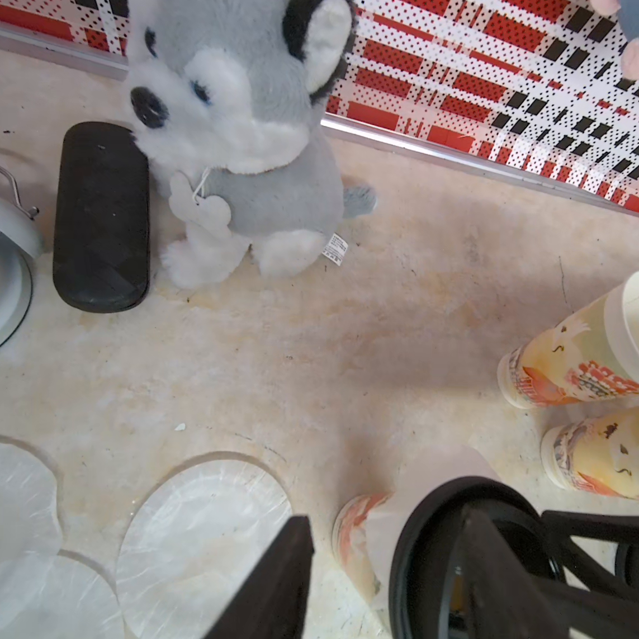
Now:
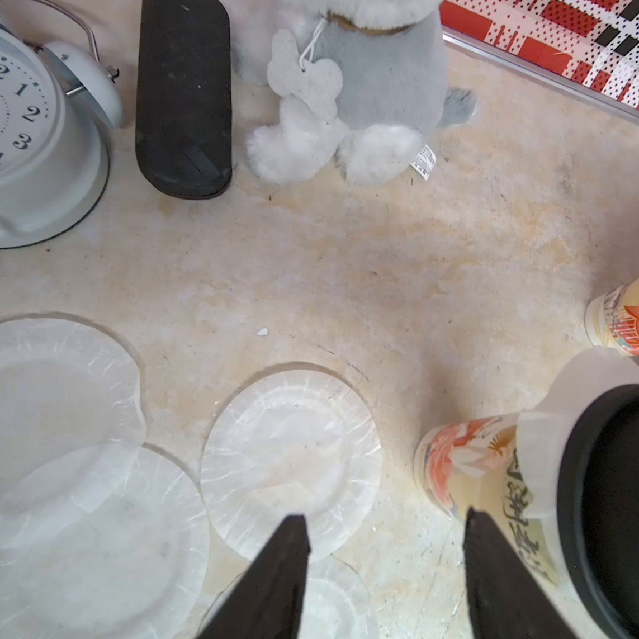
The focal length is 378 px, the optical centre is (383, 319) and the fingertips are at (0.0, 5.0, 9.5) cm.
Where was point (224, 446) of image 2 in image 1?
[140, 543]
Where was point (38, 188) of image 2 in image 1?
out of view
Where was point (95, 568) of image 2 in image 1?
out of view
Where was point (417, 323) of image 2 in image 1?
[333, 400]
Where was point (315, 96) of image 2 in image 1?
[210, 223]
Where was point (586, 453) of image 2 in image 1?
[405, 548]
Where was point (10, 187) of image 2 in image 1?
out of view
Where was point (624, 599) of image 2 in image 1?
out of view
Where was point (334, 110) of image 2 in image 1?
[229, 232]
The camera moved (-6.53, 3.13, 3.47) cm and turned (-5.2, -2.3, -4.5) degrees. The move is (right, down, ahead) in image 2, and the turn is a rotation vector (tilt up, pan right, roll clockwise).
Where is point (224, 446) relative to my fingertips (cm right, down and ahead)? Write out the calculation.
Same point in image 1: (140, 543)
Lens distortion: small
With the camera's turn undone = (140, 543) rotated by (5.2, 2.3, 4.5) degrees = (157, 477)
Parallax in x = 157 - 224 = -67 px
Pixels from centre = 157 - 383 = -226 px
Depth = (focal length * move right - pixels from centre * move ahead) / parallax = (378 * (-6.53) - (-226) * 3.47) / (-67) = (-2468.34 - (-784.22)) / (-67) = -1684.12 / (-67) = 25.1 cm
Right of the camera ~ -10.7 cm
Down from the camera ~ 7.9 cm
From the fingertips = (right, down, depth) - fingertips = (-10.7, 7.9, 25.1) - (0.0, 5.0, 9.5) = (-10.7, 2.9, 15.6) cm
Between the fingers? no
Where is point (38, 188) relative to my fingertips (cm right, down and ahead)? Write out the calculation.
Same point in image 1: out of view, so can't triangulate
Estimated depth ~ 21.8 cm
Right of the camera ~ -20.0 cm
Down from the camera ~ -7.1 cm
From the fingertips = (right, down, depth) - fingertips = (-20.0, -7.1, 21.8) - (0.0, 5.0, 9.5) = (-20.0, -12.1, 12.3) cm
Between the fingers? no
